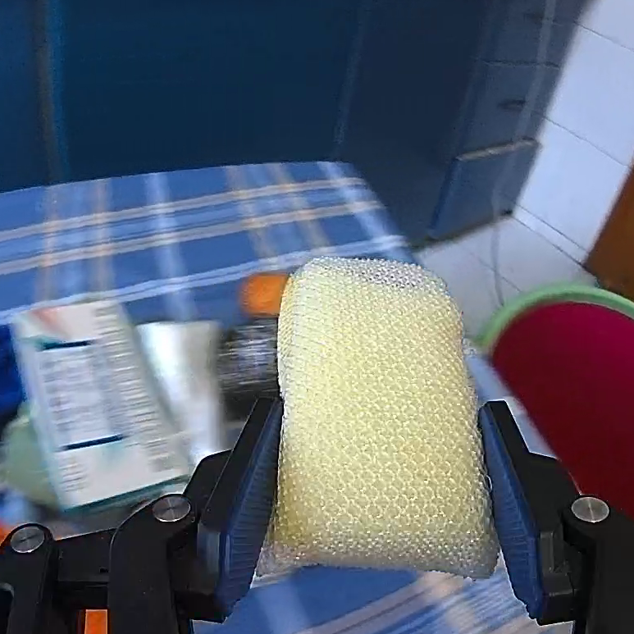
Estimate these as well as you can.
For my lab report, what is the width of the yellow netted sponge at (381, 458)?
Best guess: 4.3 cm.
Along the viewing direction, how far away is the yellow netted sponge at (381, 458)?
Somewhere near 10.0 cm.
